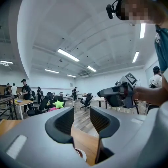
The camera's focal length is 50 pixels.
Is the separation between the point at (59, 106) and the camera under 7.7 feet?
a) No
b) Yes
b) Yes
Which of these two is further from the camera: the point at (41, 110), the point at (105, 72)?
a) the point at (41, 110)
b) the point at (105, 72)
b) the point at (105, 72)
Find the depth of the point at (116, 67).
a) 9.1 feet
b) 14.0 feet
b) 14.0 feet
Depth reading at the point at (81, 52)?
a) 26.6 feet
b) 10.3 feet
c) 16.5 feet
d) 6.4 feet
b) 10.3 feet
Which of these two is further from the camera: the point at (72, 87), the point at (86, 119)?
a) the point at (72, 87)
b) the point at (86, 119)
a) the point at (72, 87)
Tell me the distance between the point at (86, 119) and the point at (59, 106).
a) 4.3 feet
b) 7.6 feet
a) 4.3 feet
